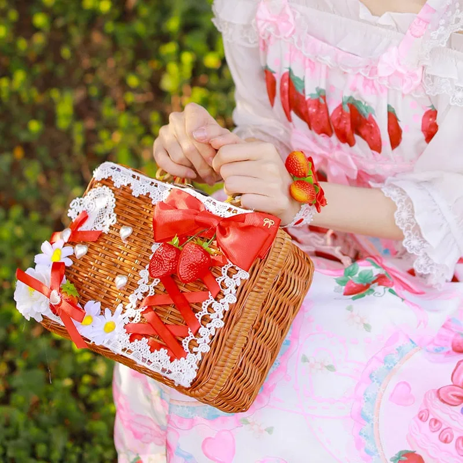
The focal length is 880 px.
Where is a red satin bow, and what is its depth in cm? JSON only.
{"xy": [228, 230], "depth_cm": 77.8}
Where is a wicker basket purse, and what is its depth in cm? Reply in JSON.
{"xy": [170, 311], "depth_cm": 78.9}
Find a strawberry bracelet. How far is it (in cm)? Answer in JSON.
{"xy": [304, 187], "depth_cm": 83.3}
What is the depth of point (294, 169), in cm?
83.3
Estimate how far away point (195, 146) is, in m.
0.883
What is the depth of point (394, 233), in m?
0.912
